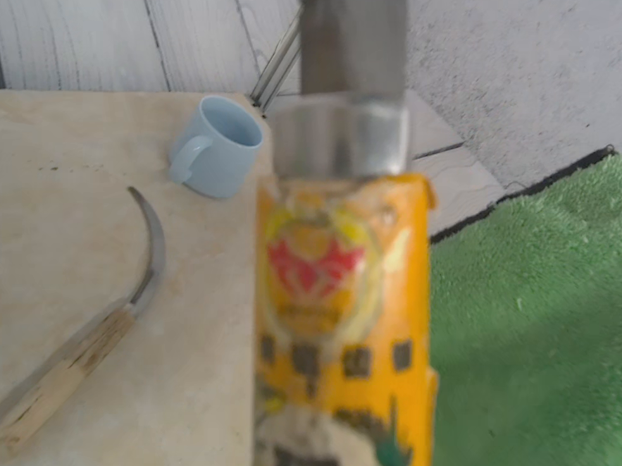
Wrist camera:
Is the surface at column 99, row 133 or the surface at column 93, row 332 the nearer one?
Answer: The surface at column 93, row 332, I think.
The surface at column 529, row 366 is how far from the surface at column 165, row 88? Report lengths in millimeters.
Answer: approx 624 millimetres
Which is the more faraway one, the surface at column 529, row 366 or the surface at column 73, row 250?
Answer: Farther: the surface at column 73, row 250
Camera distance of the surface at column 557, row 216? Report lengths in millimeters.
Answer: 162 millimetres.
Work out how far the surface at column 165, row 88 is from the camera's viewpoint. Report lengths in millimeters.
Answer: The camera is 644 millimetres from the surface at column 165, row 88.
